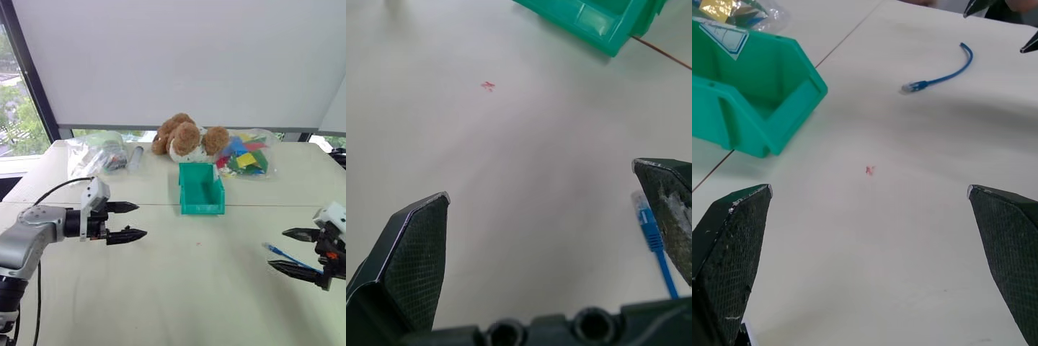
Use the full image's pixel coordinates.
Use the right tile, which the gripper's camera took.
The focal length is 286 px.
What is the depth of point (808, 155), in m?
0.280
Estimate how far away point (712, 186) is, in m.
0.245
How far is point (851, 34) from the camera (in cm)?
49.9
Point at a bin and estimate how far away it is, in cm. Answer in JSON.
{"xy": [721, 100], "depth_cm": 22.7}
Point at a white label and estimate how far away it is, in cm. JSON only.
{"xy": [729, 35], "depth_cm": 29.7}
